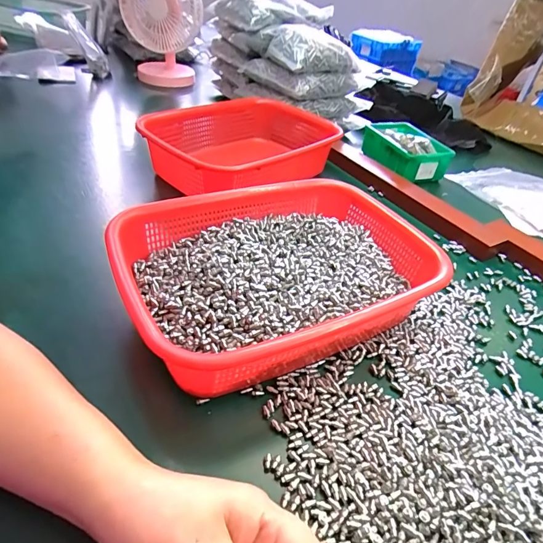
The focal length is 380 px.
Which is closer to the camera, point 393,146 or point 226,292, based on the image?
point 226,292

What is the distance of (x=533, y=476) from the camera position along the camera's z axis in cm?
26.8

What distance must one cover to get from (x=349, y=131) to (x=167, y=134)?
40.0 centimetres

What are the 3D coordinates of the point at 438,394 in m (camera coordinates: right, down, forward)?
(0.141, 0.104, 0.323)

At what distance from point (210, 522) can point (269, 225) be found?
0.298 m

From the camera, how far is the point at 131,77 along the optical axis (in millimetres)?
943

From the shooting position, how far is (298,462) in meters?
0.267

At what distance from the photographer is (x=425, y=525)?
0.782 ft

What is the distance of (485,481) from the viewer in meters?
0.253

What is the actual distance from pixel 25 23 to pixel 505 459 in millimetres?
1170

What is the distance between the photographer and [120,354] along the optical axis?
31.9cm

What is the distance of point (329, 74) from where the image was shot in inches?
28.08

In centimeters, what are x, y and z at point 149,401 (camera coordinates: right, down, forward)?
(-9.4, 10.0, 29.5)

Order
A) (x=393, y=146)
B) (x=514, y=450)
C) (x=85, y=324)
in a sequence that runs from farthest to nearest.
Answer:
(x=393, y=146)
(x=85, y=324)
(x=514, y=450)

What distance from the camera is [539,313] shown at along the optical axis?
0.425 metres

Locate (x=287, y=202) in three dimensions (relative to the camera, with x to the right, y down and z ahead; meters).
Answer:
(0.018, -0.081, 0.450)

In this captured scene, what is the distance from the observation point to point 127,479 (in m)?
0.195

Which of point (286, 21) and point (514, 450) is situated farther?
point (286, 21)

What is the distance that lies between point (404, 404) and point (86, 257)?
0.337 metres

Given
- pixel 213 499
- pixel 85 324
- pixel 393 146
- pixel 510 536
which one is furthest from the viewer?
pixel 393 146

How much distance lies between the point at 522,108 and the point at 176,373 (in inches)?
38.22

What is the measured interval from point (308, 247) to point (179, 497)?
27.8 cm
